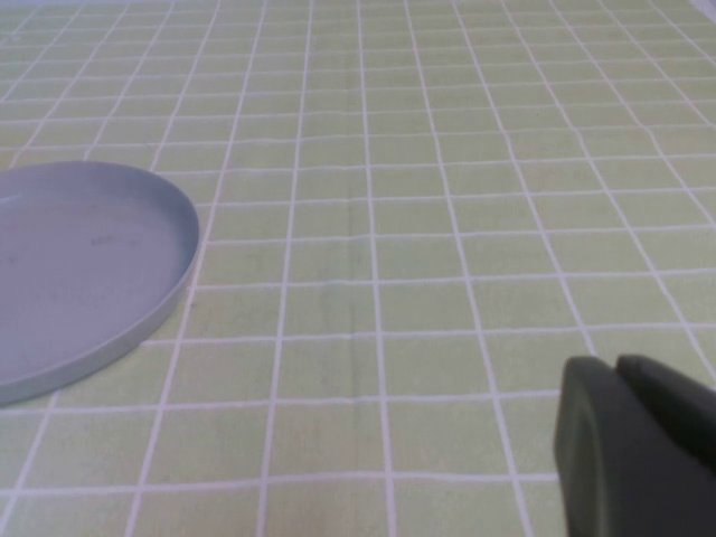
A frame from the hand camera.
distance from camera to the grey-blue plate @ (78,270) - 38.2 cm.
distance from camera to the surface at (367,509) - 26.2 cm.
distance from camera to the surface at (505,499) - 26.3 cm.
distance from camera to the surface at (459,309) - 34.7 cm.
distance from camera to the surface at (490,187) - 43.6 cm.
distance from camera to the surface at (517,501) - 26.2 cm.
